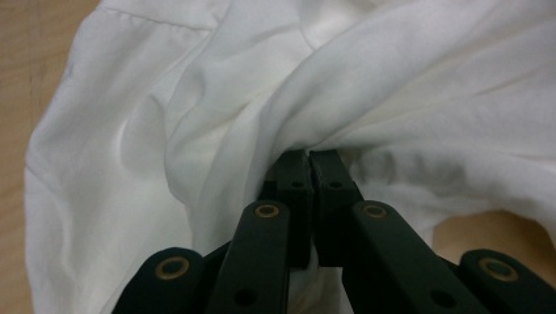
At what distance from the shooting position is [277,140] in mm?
103

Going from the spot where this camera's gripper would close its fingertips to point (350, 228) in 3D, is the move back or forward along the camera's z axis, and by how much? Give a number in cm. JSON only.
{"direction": "back", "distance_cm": 4.0}

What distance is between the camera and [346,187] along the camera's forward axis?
0.257 ft

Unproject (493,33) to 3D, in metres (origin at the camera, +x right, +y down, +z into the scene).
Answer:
(0.082, -0.047, 0.107)

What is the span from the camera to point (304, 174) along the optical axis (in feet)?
0.287

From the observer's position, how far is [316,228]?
3.21 inches

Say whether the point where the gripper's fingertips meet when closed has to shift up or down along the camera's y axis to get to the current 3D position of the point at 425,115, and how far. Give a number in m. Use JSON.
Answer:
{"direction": "up", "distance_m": 0.022}

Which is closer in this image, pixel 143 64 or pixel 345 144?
pixel 345 144

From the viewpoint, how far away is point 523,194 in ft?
0.282

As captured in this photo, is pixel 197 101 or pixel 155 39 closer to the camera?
pixel 197 101

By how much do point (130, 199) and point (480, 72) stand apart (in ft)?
0.486

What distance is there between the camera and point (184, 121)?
124 mm

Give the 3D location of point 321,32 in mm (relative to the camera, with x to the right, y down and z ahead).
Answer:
(21, -59, 133)

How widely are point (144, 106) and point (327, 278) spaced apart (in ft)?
0.383

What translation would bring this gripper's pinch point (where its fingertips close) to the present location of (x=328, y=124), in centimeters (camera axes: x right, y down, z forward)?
(0.8, -1.9, -1.2)

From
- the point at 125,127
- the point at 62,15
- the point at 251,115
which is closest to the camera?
the point at 251,115

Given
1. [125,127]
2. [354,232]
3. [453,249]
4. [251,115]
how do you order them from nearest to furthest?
1. [354,232]
2. [453,249]
3. [251,115]
4. [125,127]

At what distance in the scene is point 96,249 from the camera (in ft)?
0.358

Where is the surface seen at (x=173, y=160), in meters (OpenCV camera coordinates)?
(-0.043, 0.001, 0.118)

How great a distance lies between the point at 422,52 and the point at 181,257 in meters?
0.104

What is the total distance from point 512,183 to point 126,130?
15.7 cm

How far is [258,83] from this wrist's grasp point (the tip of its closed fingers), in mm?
47

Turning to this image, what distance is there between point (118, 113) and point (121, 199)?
0.051 m

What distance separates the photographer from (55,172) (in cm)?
12.9

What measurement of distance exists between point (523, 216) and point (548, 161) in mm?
20

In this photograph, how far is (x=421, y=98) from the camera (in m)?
0.108

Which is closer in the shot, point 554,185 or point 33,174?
point 554,185
